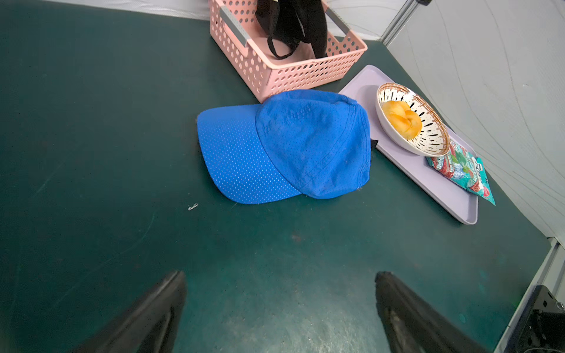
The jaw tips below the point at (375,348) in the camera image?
No

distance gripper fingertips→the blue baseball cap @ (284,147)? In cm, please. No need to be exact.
Approx. 19 cm

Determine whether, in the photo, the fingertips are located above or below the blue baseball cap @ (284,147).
Below

